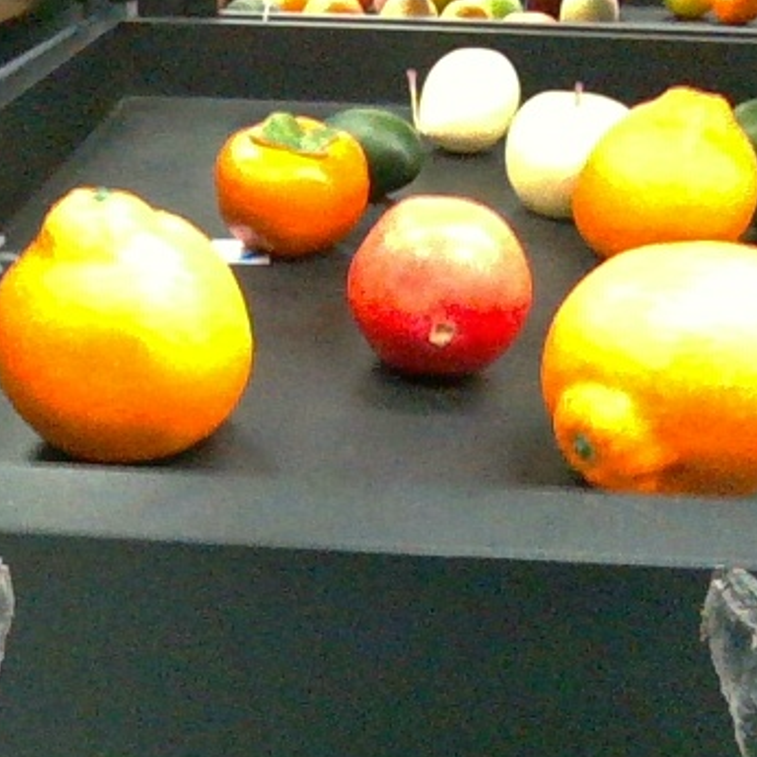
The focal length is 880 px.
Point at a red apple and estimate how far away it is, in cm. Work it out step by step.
Pixel: (438, 272)
Edges: (348, 285), (530, 285)
Apparent size = 530 − 348 = 182 px
Actual size ≈ 7.3 cm
Distance = focal length × actual size / apparent size = 880 × 7.3 / 182 = 35.3 cm
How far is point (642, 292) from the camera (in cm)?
26.8
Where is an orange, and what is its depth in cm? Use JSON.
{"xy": [696, 359], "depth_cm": 25.0}
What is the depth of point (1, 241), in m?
0.463
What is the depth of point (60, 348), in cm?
27.1
